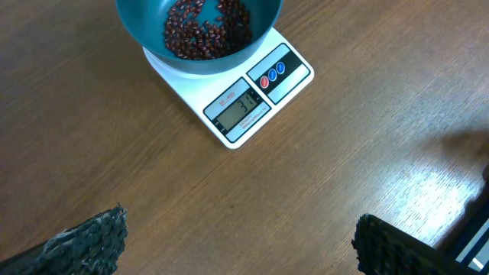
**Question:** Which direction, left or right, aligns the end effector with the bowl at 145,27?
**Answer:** For the bowl at 145,27, it's left.

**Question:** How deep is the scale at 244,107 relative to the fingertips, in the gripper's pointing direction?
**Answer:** 22.4 centimeters ahead.

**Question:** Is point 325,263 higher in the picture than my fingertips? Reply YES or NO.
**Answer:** NO.

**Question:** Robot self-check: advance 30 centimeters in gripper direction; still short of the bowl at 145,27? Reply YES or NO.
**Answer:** NO

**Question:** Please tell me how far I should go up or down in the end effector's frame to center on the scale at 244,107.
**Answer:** Move the gripper 3.0 centimeters down.

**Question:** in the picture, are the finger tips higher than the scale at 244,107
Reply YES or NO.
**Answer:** NO.

